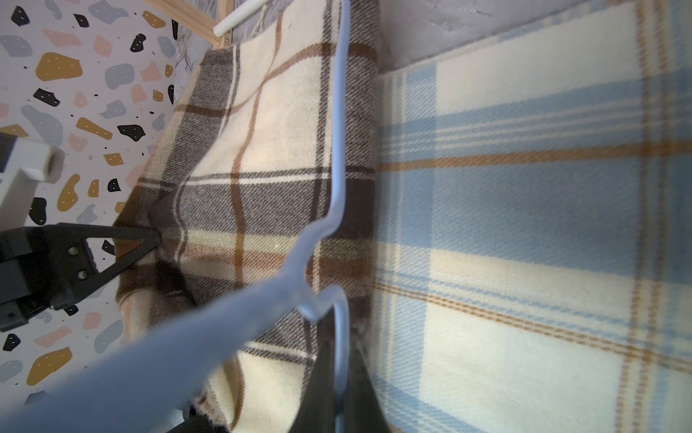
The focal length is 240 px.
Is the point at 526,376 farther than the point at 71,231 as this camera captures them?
No

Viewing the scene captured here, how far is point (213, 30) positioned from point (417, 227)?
16.12 inches

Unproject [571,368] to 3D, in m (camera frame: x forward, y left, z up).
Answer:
(0.134, -0.127, -0.079)

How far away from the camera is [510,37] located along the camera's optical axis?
160 millimetres

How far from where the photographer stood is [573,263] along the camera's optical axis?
135 millimetres

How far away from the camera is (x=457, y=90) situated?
173mm

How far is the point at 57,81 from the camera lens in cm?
42.7

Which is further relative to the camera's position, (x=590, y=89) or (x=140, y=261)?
(x=140, y=261)

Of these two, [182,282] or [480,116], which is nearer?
[480,116]

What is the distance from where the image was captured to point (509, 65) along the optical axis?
0.156 m

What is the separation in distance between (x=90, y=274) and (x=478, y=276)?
0.323 meters

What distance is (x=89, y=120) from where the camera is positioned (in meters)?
0.462

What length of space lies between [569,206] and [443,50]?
0.136 meters

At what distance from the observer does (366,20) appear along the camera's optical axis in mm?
168

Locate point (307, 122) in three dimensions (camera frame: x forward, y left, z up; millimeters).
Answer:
(175, 24, 62)

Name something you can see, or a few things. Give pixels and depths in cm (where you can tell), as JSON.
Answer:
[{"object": "blue plaid scarf", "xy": [524, 225], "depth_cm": 14.8}, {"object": "brown scarf", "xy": [262, 187], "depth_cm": 18.8}, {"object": "thin blue wire hanger", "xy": [338, 150]}]

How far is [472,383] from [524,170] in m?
0.133

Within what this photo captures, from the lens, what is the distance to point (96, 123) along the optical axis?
47.0 cm
